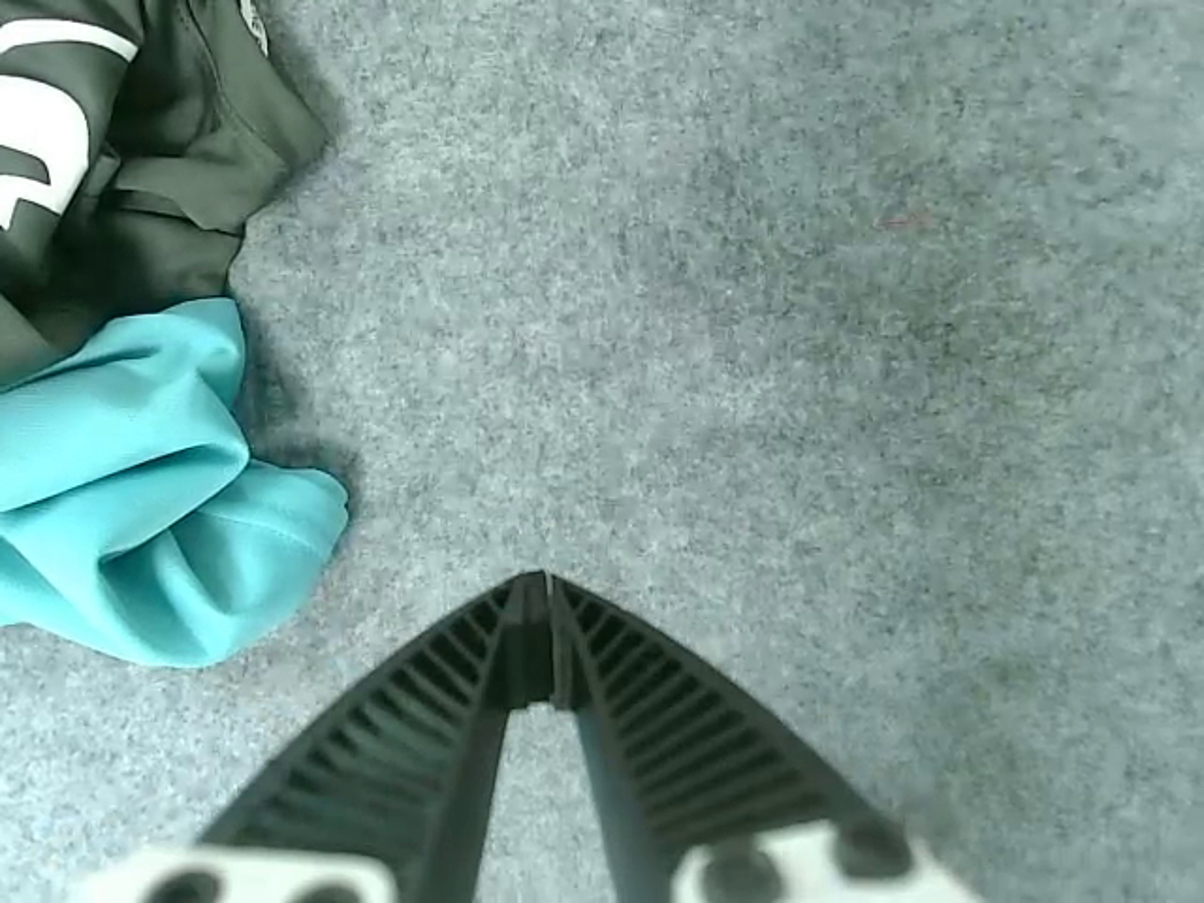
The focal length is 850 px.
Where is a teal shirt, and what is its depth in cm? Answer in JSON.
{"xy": [157, 546], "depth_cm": 22.6}
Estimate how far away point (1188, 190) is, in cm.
23.9
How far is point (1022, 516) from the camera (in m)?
0.250
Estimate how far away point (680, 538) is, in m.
0.257
